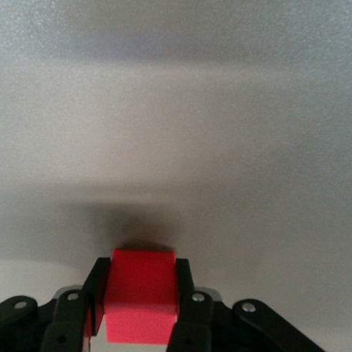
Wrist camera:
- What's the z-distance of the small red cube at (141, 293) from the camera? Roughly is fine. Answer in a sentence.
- The depth is 14 centimeters.
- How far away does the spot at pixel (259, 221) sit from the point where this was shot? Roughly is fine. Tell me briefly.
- Depth: 15 centimeters.
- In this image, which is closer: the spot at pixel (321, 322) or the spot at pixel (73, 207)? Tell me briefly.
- Closer: the spot at pixel (73, 207)
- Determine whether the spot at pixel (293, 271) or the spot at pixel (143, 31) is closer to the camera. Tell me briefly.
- The spot at pixel (143, 31), by the look of it.
